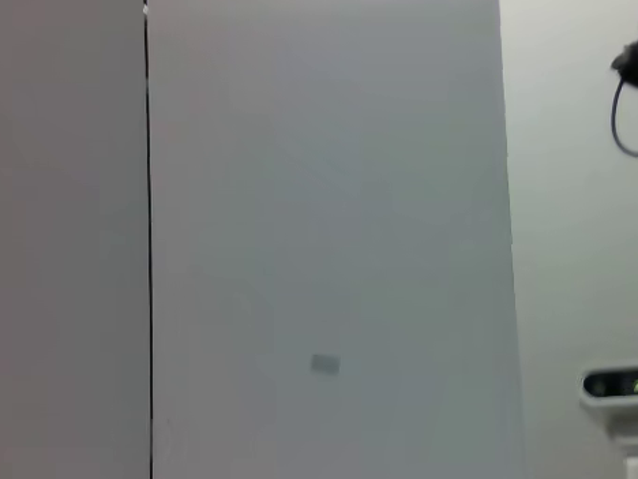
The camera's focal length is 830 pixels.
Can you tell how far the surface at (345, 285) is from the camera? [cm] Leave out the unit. 88.4
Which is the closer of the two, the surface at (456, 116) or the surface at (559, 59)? surface at (456, 116)
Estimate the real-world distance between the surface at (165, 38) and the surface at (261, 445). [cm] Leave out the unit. 46.0
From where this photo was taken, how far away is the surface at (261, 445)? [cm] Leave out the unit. 89.1
